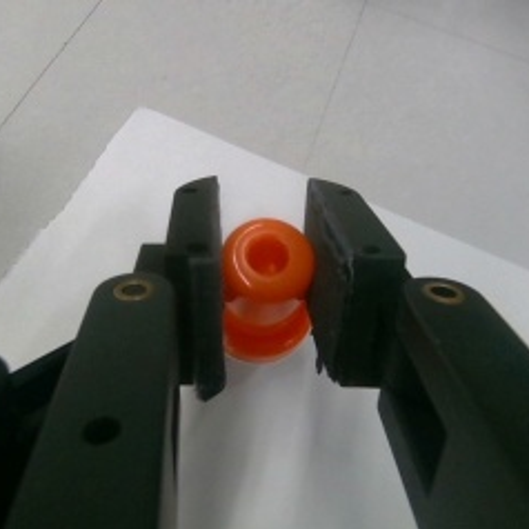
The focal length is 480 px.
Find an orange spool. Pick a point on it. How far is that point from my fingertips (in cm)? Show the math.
Where the fingertips would meet: pixel (250, 246), depth ≈ 10.8 cm
Orange spool: pixel (265, 250), depth ≈ 10.0 cm
Forward = object depth - fingertip depth = 10.0 - 10.8 = -0.8 cm
Right of the fingertips ≈ 0.3 cm
Down from the fingertips ≈ 0.1 cm
Distance = √(forward² + right² + down²) = √((-0.8)² + 0.3² + 0.1²) = 0.9 cm
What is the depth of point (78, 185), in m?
0.141
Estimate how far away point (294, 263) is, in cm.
9.8
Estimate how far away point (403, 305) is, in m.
0.074
